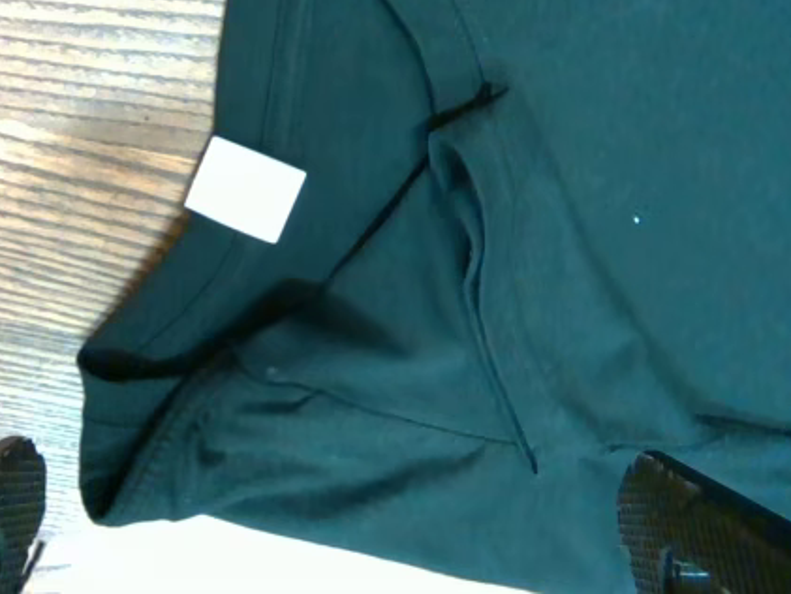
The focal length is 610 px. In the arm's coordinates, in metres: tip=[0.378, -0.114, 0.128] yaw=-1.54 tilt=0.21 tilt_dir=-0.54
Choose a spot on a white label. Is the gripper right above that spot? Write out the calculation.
White label: pixel (245, 188)
Spot straight below the gripper: (293, 246)
Gap right in the image ≈ -0.017 m
Gap up in the image ≈ 0.023 m
Image right, in the arm's axes = (cos(yaw), sin(yaw)) = (cos(-1.54), sin(-1.54)) = (0.031, -1.000)
Image up, in the arm's axes = (-sin(yaw), cos(yaw)) = (1.000, 0.031)
Move = gap right × image right + gap up × image up = -0.017 × (0.031, -1.000) + 0.023 × (1.000, 0.031) = (0.022, 0.018) m
New position = tip + move = (0.378, -0.114) + (0.022, 0.018) = (0.400, -0.096) m
Length of the move = √(0.022² + 0.018²) = 0.028 m
Lined up (within 0.02 m)? 0.028 ≥ 0.02, so no
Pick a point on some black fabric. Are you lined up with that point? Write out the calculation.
Black fabric: pixel (594, 271)
Spot straight below the gripper: (293, 246)
Gap right in the image ≈ 0.117 m
Gap up in the image ≈ -0.012 m
Image right, in the arm's axes = (cos(yaw), sin(yaw)) = (cos(-1.54), sin(-1.54)) = (0.031, -1.000)
Image up, in the arm's axes = (-sin(yaw), cos(yaw)) = (1.000, 0.031)
Move = gap right × image right + gap up × image up = 0.117 × (0.031, -1.000) + (-0.012) × (1.000, 0.031) = (-0.008, -0.117) m
New position = tip + move = (0.378, -0.114) + (-0.008, -0.117) = (0.370, -0.231) m
Length of the move = √((-0.008)² + (-0.117)²) = 0.117 m
Lined up (within 0.02 m)? 0.117 ≥ 0.02, so no
